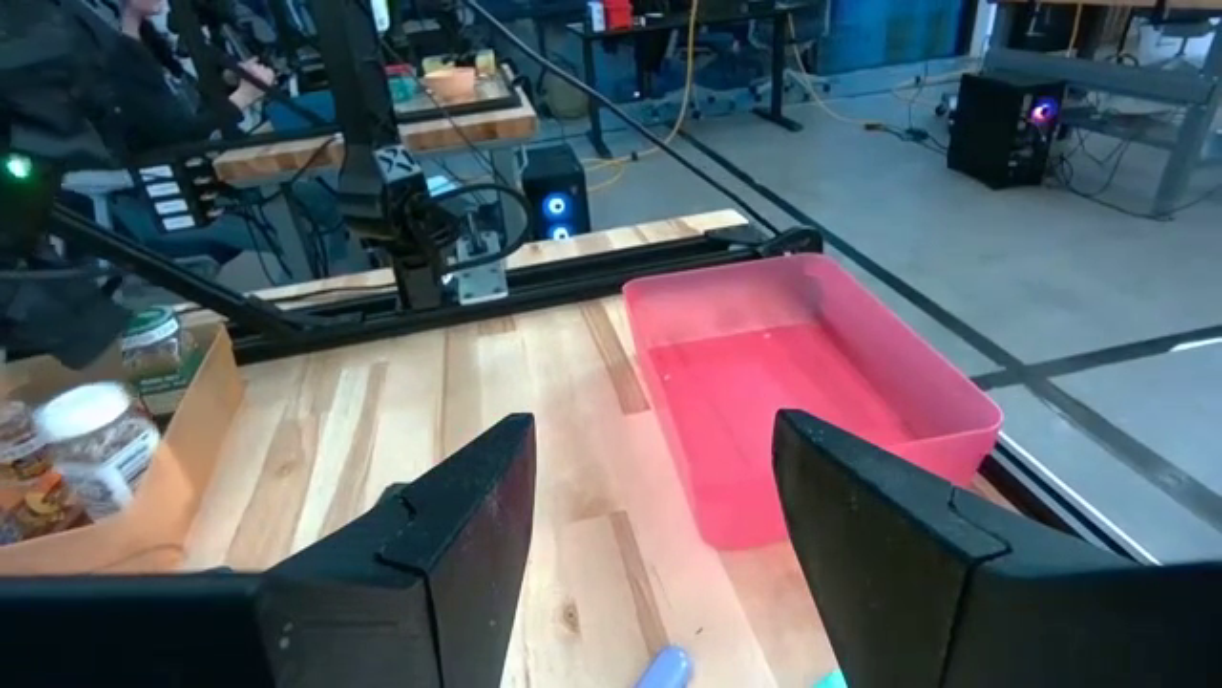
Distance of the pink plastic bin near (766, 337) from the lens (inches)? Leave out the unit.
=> 23.8
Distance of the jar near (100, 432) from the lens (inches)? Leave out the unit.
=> 15.2
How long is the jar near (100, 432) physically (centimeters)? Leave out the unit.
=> 7.4
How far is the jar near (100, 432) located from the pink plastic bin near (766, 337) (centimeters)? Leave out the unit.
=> 52.3
